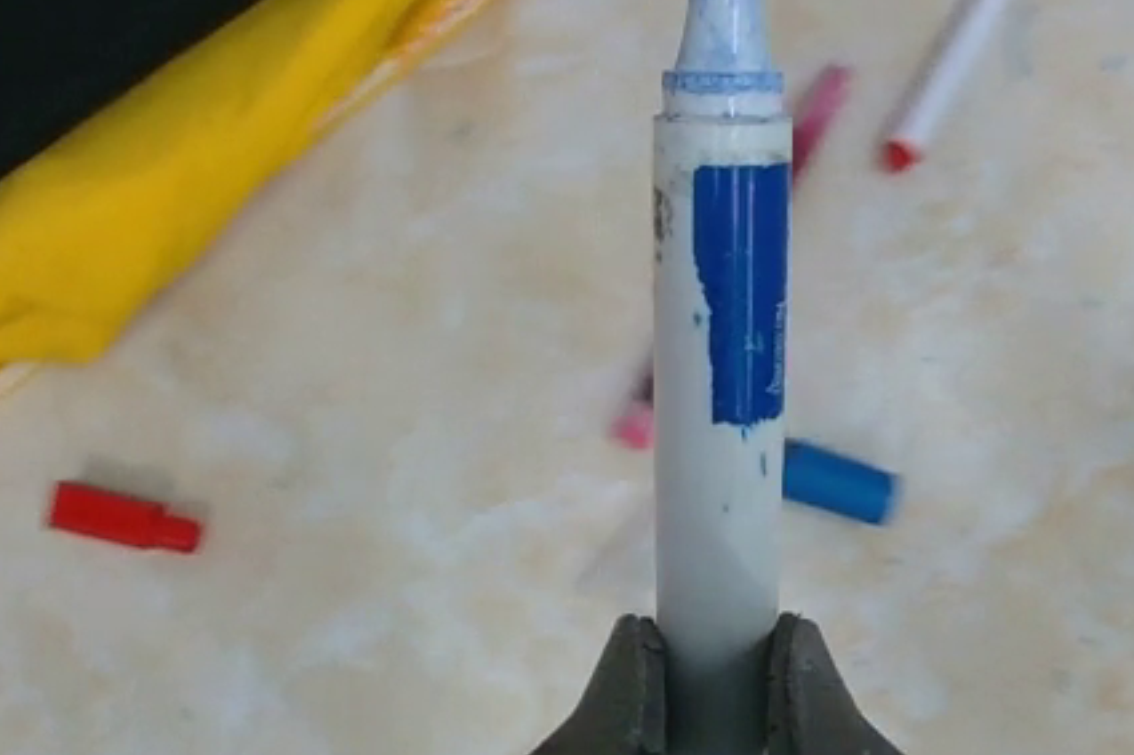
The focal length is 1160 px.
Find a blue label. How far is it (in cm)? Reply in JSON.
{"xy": [743, 193], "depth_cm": 11.4}
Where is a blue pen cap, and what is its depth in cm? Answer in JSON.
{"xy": [836, 486], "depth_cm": 29.9}
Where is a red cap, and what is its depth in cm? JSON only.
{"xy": [89, 513], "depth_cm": 27.5}
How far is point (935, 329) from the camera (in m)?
0.31
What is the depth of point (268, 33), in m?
0.27
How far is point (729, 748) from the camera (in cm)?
14.0
